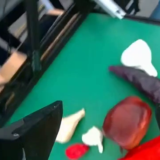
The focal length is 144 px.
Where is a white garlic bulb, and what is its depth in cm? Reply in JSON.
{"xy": [139, 56], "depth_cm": 24.9}
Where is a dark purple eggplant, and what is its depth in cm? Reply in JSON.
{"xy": [152, 87], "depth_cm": 22.5}
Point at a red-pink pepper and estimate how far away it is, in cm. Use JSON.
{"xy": [154, 150], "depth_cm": 19.3}
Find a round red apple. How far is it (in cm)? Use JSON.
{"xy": [127, 123], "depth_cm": 19.5}
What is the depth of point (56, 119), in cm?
9.4
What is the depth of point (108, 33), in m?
0.349
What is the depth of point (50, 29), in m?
0.399
